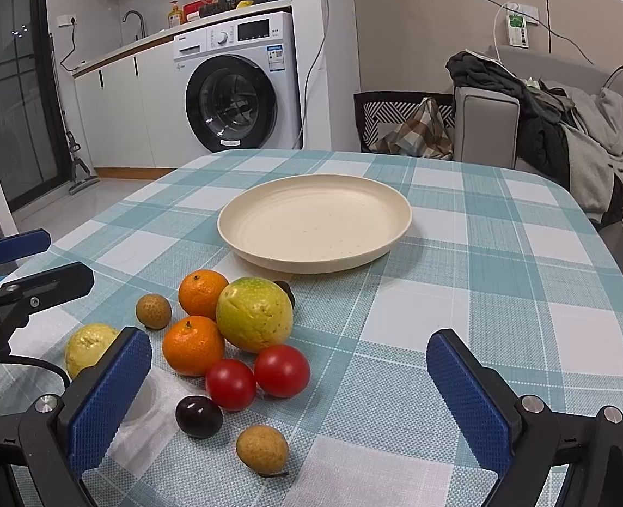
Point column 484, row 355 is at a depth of 20 centimetres.
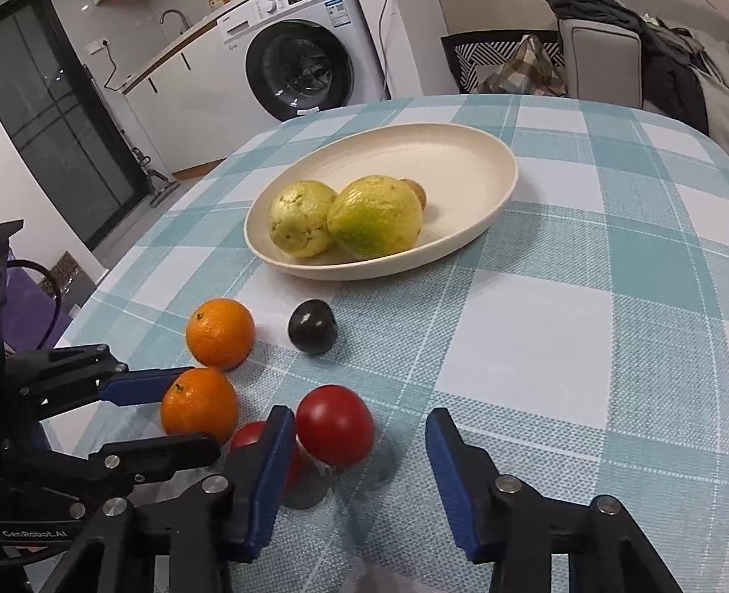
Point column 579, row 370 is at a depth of 13 centimetres.
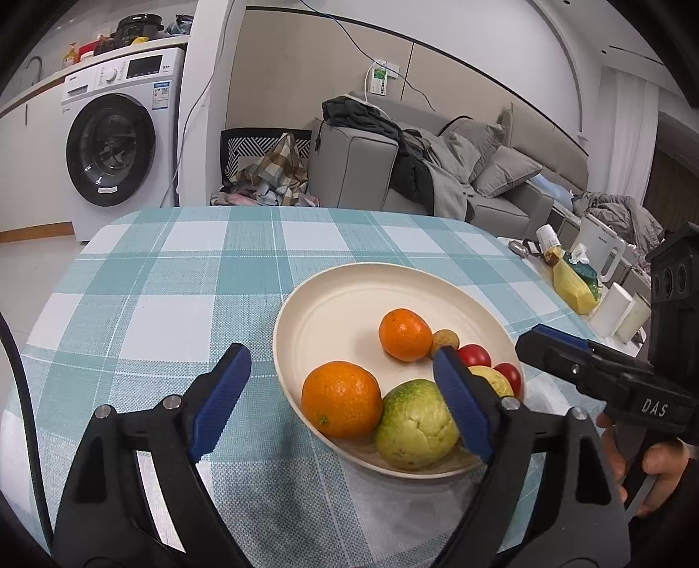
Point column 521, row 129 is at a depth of 185 centimetres.
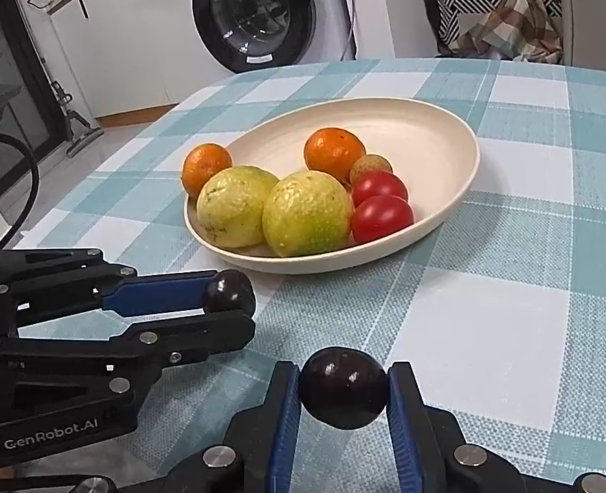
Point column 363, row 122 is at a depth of 33 centimetres.
